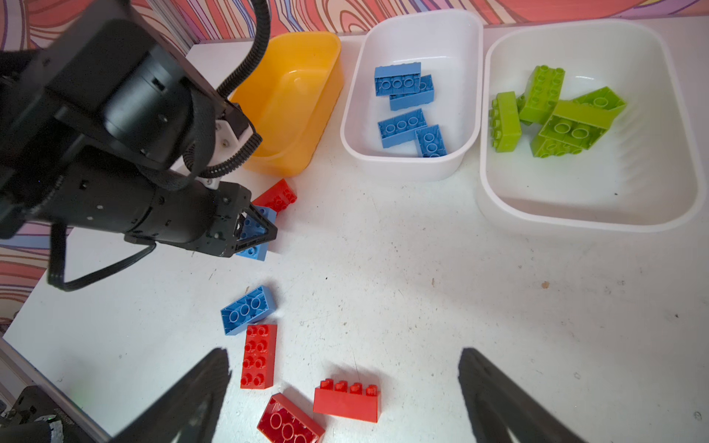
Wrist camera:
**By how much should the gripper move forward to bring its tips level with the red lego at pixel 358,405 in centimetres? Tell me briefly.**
Close to 7.5 centimeters.

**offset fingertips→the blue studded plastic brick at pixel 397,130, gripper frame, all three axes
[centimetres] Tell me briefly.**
8.7 centimeters right, 3.4 centimeters up and 31.4 centimeters forward from the fingertips.

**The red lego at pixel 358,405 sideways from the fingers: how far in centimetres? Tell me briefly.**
Roughly 1.9 centimeters right for the red lego at pixel 358,405.

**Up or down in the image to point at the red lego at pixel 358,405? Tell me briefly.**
Direction: down.

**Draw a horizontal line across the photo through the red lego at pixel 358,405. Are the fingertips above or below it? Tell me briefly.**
In the photo, the fingertips are above the red lego at pixel 358,405.

